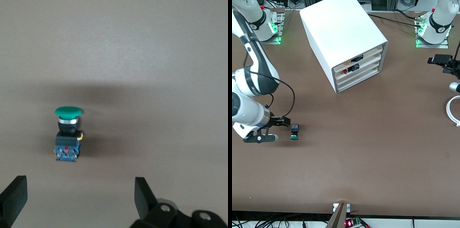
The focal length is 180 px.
distance left right from fingers to the button at (x=68, y=135) (inches)? Use signs: + is right.
-1.0
How far should the fingers shift up or down, in the wrist frame, to be in line with the button at (x=68, y=135) (inches)? Use signs: + is down.
-0.7
gripper pushed 2 in where it points... still short of the button at (x=68, y=135)?
yes
